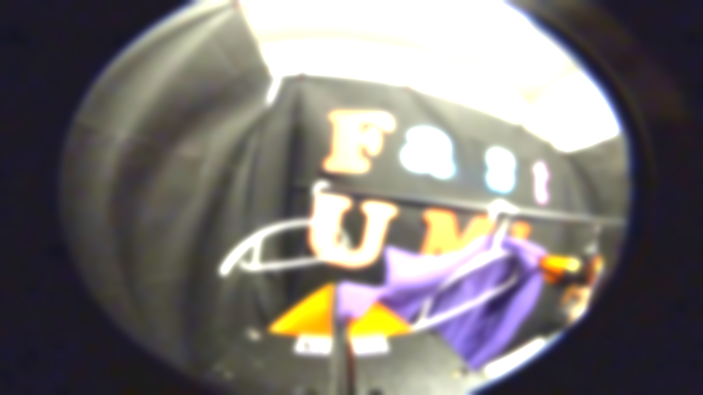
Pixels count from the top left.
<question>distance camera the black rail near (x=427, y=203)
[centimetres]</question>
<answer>Around 28 centimeters.</answer>
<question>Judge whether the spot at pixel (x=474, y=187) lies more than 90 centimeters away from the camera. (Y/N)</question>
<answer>N.</answer>
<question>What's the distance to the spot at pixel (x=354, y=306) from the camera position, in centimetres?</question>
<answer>Around 10 centimeters.</answer>
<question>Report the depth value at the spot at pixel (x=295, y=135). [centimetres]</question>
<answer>Around 75 centimeters.</answer>
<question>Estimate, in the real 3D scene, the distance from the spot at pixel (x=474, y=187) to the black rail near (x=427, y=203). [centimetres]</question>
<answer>Around 57 centimeters.</answer>
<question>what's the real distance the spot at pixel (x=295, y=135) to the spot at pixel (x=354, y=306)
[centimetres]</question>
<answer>Around 79 centimeters.</answer>
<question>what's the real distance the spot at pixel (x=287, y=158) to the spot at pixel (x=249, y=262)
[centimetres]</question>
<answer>Around 52 centimeters.</answer>
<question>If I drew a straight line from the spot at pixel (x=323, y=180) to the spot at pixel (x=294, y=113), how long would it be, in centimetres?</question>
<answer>Around 40 centimeters.</answer>
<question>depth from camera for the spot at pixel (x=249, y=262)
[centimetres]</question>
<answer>Around 67 centimeters.</answer>
